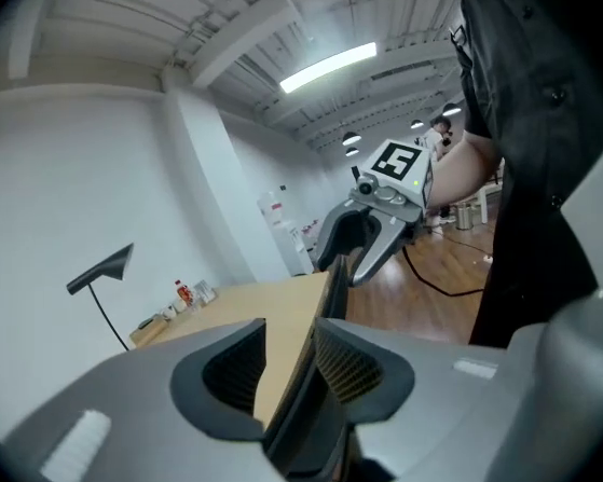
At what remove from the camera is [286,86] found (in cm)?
149.2

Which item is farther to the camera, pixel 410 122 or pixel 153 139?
pixel 410 122

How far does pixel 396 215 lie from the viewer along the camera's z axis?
0.579 ft

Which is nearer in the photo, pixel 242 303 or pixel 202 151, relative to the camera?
pixel 242 303

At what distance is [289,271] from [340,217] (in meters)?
2.11

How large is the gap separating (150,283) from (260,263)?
942mm

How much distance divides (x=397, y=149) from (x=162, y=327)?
1.27 meters

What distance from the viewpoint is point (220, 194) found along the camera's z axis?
126.6 centimetres

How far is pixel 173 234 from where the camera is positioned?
105.3 cm

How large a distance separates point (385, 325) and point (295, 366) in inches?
43.08

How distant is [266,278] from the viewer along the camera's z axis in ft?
5.11

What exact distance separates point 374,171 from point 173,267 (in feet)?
4.47

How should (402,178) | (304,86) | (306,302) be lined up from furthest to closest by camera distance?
(304,86), (306,302), (402,178)

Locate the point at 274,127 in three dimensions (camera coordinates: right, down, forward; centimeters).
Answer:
(-60.7, -265.4, 328.3)

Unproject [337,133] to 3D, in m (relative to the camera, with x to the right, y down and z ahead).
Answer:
(1.283, -3.776, 4.998)

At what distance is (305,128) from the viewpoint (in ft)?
14.20

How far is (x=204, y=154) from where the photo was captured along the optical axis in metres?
1.17

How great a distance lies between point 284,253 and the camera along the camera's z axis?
2205 mm

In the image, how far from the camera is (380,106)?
138.38 inches

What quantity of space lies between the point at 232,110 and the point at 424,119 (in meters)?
5.97

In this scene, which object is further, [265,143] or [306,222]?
[306,222]

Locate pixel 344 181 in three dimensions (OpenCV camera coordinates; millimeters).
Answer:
(1582, -2154, 5606)

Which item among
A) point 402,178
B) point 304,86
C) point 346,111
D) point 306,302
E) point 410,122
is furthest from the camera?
point 410,122
